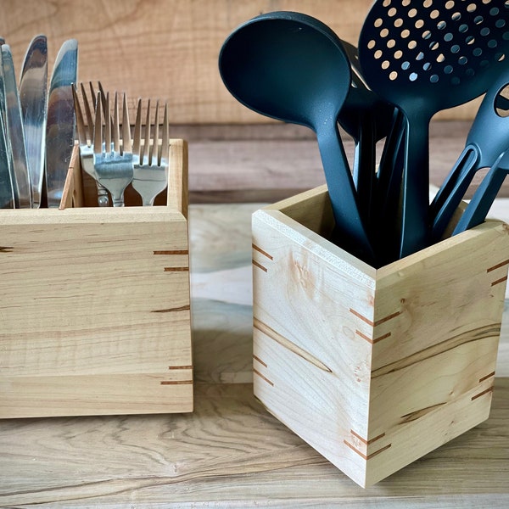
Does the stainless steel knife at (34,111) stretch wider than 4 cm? no
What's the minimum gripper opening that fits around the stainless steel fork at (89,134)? roughly 2.6 cm
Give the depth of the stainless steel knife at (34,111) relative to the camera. roughly 83.0 cm
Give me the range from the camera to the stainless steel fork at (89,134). roughly 84.5 cm
